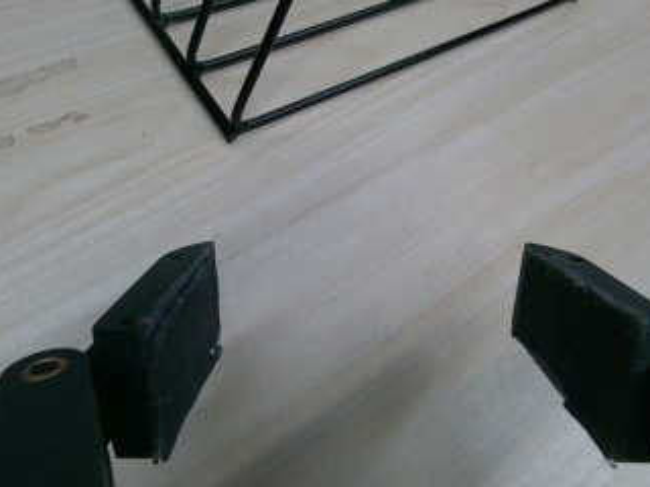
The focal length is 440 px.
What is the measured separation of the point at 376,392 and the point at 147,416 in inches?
2.79

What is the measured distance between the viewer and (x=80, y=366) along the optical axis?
64 mm

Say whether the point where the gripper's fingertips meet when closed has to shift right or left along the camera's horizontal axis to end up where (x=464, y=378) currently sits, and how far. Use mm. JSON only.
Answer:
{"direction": "right", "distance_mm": 30}

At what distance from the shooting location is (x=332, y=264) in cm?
13.9

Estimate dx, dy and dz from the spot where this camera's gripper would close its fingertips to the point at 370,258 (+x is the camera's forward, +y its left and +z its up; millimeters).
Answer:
(28, -4, 3)

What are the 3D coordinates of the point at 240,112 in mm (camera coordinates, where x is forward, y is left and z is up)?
(150, 29, 44)

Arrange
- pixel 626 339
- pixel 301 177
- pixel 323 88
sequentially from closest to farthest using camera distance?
pixel 626 339 < pixel 301 177 < pixel 323 88

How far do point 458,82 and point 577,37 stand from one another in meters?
0.074

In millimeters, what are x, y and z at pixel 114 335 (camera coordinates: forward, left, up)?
(65, 31, -14)

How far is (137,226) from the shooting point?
0.138m

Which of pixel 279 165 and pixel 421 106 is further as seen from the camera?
pixel 421 106

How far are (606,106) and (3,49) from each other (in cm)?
24.2

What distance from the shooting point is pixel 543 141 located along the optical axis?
0.173 m

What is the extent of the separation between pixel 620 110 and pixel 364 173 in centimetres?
12.0

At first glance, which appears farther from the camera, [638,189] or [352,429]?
[638,189]

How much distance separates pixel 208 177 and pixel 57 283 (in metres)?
0.055

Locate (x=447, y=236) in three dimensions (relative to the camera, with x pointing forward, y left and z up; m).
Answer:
(0.148, -0.041, 0.002)

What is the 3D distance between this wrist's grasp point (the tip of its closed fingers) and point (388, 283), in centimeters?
2.7

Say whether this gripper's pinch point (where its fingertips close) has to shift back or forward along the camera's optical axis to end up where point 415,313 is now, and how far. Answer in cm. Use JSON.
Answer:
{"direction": "forward", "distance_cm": 2.1}

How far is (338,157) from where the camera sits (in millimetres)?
158

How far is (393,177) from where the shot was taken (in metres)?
0.157

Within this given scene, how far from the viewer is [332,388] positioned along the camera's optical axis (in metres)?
0.122

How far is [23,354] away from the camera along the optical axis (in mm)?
118

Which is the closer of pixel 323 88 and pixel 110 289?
pixel 110 289

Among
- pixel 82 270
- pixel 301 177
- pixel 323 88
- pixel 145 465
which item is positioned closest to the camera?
pixel 145 465

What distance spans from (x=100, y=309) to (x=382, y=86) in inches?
5.14

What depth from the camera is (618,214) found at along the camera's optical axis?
0.526 ft
